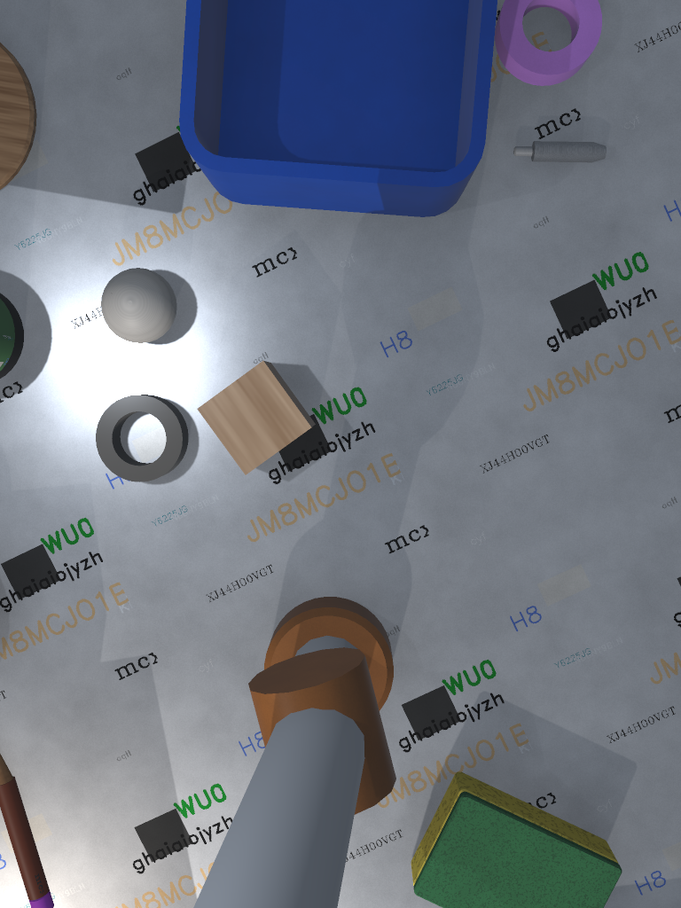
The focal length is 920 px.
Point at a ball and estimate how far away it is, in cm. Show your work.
Pixel: (138, 305)
Edge pixels: (112, 278), (165, 331)
Size in the image = sqrt((165 - 112)**2 + (331 - 278)**2) = 75 px
Actual size ~ 4.1 cm
Distance = focal length * actual size / size in the image = 920 * 4.1 / 75 = 50.3 cm
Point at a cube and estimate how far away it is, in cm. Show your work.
Pixel: (256, 416)
Edge pixels: (221, 442), (291, 391)
Size in the image = sqrt((291 - 221)**2 + (442 - 391)**2) = 87 px
Actual size ~ 4.8 cm
Distance = focal length * actual size / size in the image = 920 * 4.8 / 87 = 50.8 cm
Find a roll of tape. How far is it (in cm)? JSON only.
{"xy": [536, 59], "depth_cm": 51.9}
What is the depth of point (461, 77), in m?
0.536
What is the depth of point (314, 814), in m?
0.322
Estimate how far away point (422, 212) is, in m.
0.530
